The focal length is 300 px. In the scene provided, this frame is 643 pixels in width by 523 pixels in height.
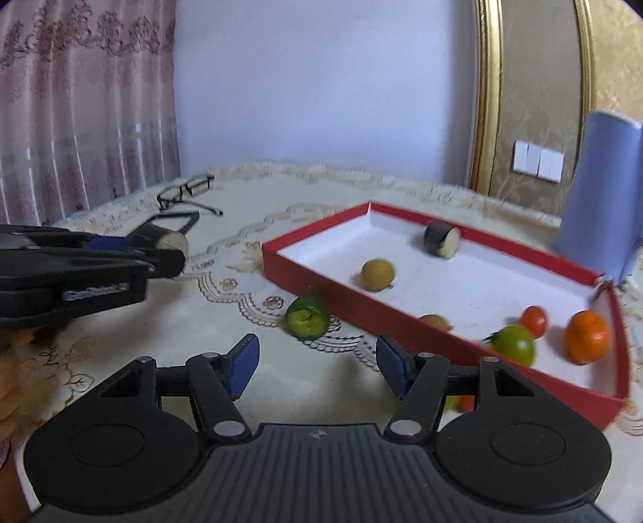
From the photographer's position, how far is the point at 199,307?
0.783 ft

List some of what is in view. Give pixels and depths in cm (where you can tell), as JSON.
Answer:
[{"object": "yellow-brown fruit", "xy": [377, 274], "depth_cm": 24.7}, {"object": "green tomato", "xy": [515, 344], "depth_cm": 15.5}, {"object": "orange", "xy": [588, 337]}, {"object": "red tomato", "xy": [533, 320], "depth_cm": 18.9}]

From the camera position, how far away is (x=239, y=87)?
100.5cm

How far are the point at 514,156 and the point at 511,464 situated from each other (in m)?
0.942

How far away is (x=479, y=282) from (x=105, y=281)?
30.4cm

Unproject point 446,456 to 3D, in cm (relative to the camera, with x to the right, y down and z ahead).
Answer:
(2.5, 3.6, 4.5)

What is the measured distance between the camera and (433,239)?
1.004 ft

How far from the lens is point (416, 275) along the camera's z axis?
11.23 inches

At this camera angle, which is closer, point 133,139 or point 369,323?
point 369,323

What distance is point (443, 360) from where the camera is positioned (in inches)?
3.50

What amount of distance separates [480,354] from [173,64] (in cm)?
152.0

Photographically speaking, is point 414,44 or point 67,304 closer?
point 67,304

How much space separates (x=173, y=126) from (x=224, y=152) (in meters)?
0.321

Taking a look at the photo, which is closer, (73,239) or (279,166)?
(73,239)

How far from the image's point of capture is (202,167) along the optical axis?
1.230 meters

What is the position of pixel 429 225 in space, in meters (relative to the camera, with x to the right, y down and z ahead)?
(0.123, -0.047, 0.314)

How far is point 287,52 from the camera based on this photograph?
0.886 m

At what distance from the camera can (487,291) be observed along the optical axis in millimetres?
259
